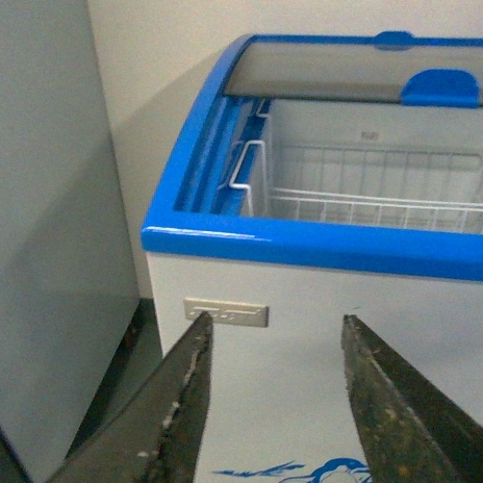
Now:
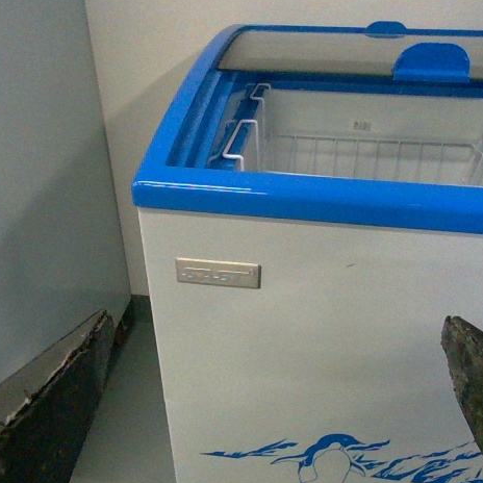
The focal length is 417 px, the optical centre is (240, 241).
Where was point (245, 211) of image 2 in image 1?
[252, 258]
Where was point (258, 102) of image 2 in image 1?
[265, 119]
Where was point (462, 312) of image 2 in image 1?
[467, 352]
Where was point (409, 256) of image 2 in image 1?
[415, 301]
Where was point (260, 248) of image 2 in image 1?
[267, 290]
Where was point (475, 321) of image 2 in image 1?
[480, 360]
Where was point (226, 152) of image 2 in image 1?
[233, 181]
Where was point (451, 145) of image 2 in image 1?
[459, 155]
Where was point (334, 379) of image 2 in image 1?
[340, 409]
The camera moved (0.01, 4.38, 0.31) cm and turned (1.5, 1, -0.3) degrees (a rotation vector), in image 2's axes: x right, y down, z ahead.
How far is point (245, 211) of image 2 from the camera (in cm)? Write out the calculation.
In image 1: (252, 258)
Lens distortion: small
Corrected for the turn = (252, 258) rotated by (-1.5, -1, 0.3) degrees = (245, 269)
Parallax in y = 269 - 211 = 58 px
Pixels from centre = 269 - 241 = 28 px
Depth = (focal length × move down - pixels from centre × move ahead) / parallax = (417 × 4.38 - 28 × 0.31) / 58 = (1826.46 - 8.68) / 58 = 1817.78 / 58 = 31.3 cm
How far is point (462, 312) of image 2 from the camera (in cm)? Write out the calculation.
In image 1: (467, 352)
Lens distortion: small
Corrected for the turn = (467, 352) rotated by (-1.5, -1, 0.3) degrees = (459, 364)
Parallax in y = 364 - 312 = 52 px
Pixels from centre = 364 - 241 = 123 px
Depth = (focal length × move down - pixels from centre × move ahead) / parallax = (417 × 4.38 - 123 × 0.31) / 52 = (1826.46 - 38.13) / 52 = 1788.33 / 52 = 34.4 cm
